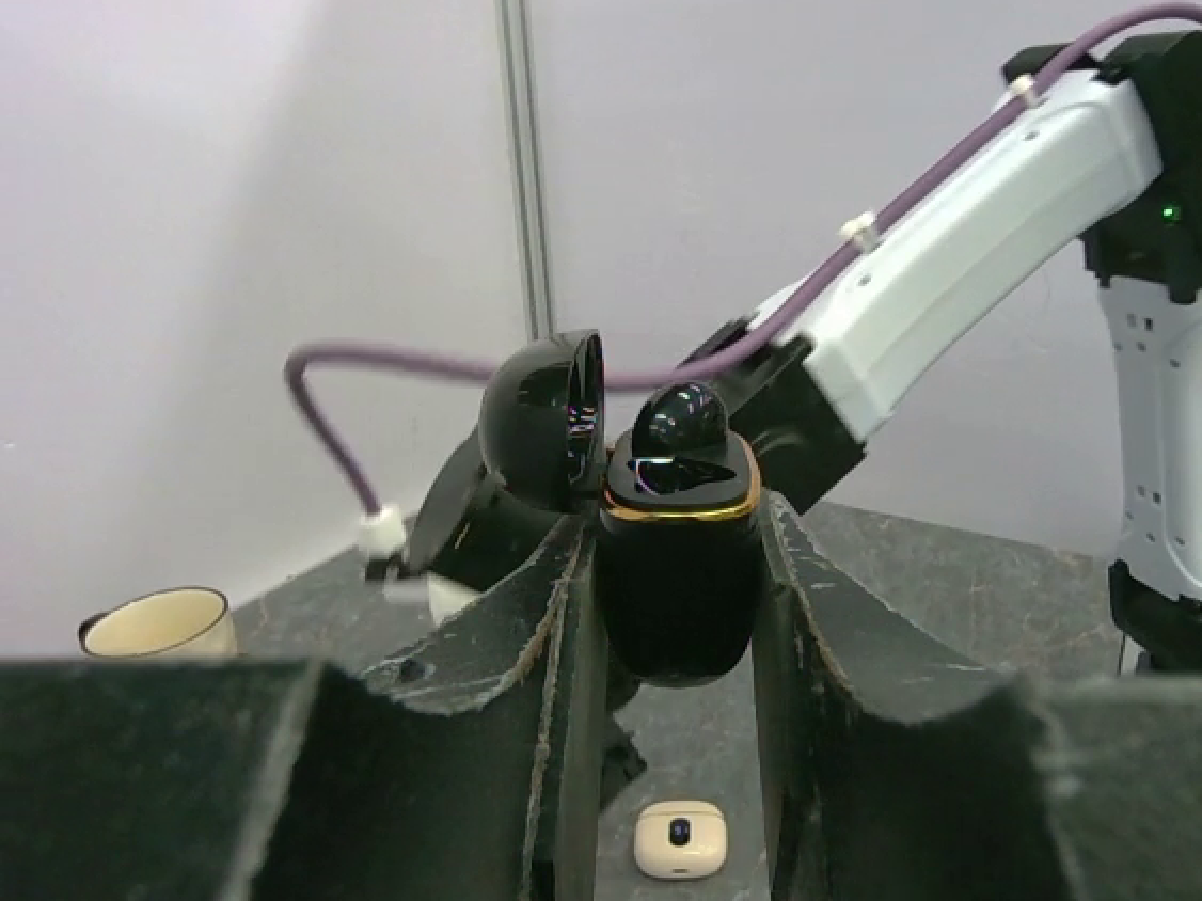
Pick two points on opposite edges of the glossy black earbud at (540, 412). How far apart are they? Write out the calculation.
Real span ≈ 2.5 cm
Endpoints: (539, 341), (543, 510)
Apparent span = √((543 - 539)² + (510 - 341)²) = 169 px
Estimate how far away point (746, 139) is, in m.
0.89
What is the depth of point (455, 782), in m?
0.05
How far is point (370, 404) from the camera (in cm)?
89.7
